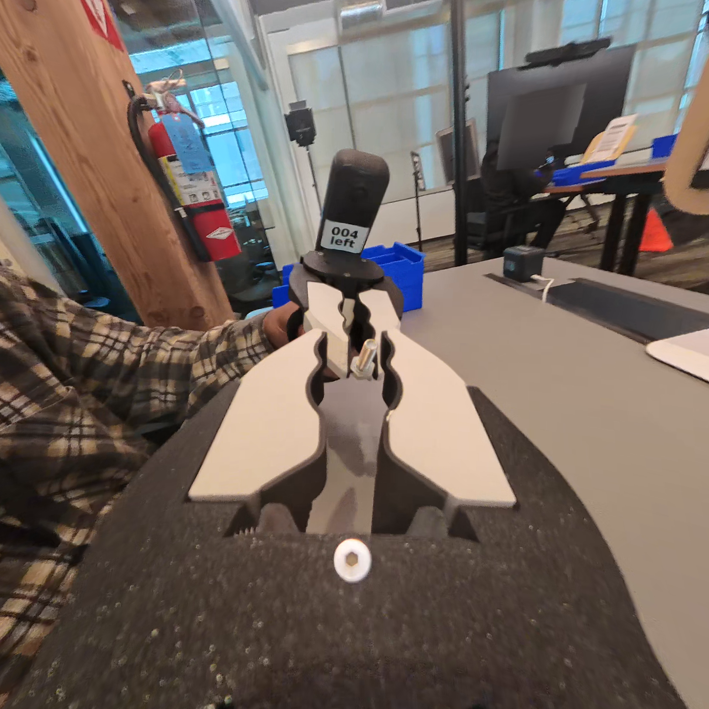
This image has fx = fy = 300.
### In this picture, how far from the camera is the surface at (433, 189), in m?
4.874 metres

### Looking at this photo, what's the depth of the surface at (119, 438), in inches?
14.3 inches

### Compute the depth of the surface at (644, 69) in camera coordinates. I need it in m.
4.408 metres

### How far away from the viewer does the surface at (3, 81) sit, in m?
2.599 metres

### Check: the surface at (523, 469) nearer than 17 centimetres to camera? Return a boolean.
true

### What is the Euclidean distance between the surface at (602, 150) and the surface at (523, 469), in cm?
331.6 centimetres

